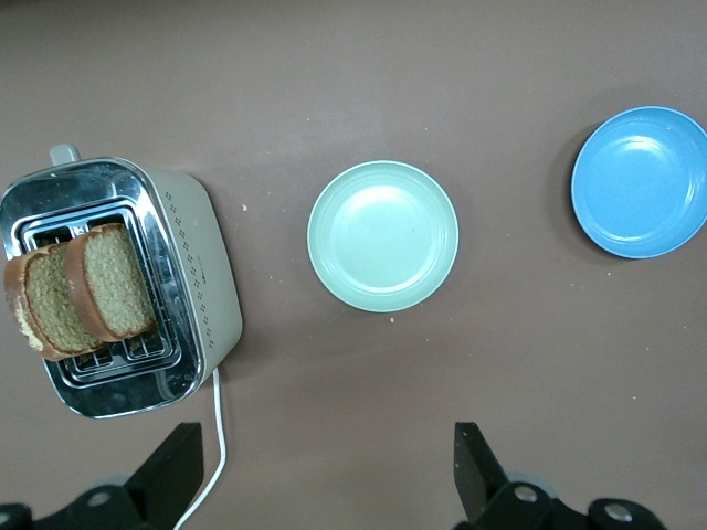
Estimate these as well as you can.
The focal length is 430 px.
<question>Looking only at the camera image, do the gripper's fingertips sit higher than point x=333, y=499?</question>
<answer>Yes.</answer>
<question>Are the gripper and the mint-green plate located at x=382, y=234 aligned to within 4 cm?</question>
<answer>no</answer>
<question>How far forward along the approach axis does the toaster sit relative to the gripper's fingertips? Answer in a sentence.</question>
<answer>The forward distance from the fingertips along the gripper's pointing direction to the toaster is 30.8 cm.</answer>
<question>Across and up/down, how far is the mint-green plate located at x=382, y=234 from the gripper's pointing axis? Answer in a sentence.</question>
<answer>It's 4.4 cm right and 7.3 cm up in the gripper's frame.</answer>
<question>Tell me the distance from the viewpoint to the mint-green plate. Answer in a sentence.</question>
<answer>The mint-green plate appears at a camera distance of 58.0 cm.</answer>
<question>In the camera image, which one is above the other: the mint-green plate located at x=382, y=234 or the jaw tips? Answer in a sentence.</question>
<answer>The mint-green plate located at x=382, y=234 appears above the jaw tips in the camera image.</answer>
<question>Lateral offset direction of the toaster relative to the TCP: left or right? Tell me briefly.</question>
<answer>The toaster lies to the gripper's left.</answer>
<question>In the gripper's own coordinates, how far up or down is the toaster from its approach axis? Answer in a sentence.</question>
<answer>The gripper's vertical error to the toaster, expressed in its own frame, is 2.7 cm up.</answer>
